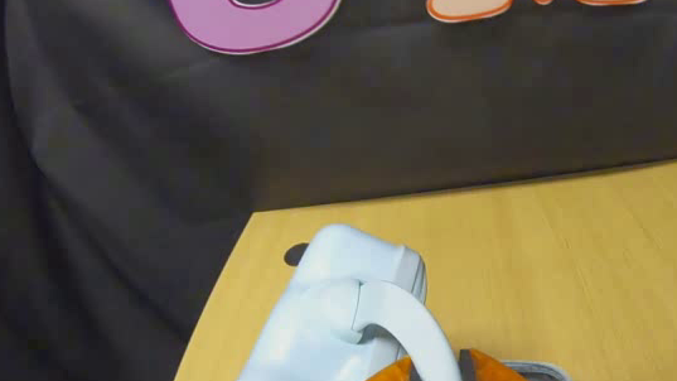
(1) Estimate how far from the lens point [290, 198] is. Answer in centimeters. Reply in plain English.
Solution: Relative to the camera, point [290, 198] sits at a depth of 75.3 centimeters.
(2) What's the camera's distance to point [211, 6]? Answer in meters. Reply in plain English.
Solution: The distance from the camera to point [211, 6] is 0.520 meters.
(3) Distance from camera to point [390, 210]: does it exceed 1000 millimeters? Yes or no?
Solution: no
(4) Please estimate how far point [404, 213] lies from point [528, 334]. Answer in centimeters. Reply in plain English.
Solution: From point [404, 213] to point [528, 334] it is 32.4 centimeters.
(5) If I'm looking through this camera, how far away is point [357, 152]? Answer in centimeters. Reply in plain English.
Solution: The range from the camera to point [357, 152] is 65.5 centimeters.
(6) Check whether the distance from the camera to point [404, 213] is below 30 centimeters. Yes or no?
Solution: no
